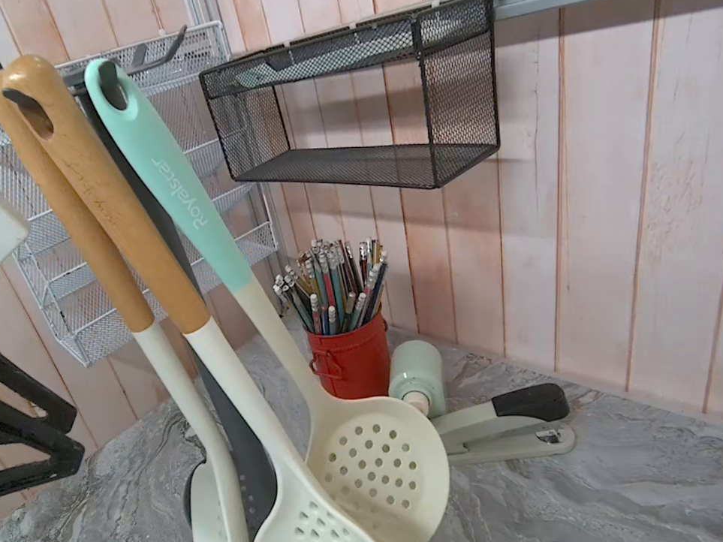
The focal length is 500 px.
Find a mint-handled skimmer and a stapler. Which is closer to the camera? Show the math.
Mint-handled skimmer: at (373, 449), depth ≈ 31.0 cm
Stapler: at (513, 427), depth ≈ 49.2 cm
Depths: 31.0 < 49.2
Closer to the camera: mint-handled skimmer
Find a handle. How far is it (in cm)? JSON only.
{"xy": [58, 124], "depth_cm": 20.4}
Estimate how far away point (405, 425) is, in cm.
30.9
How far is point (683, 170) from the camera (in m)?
0.442
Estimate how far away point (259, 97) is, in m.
0.728
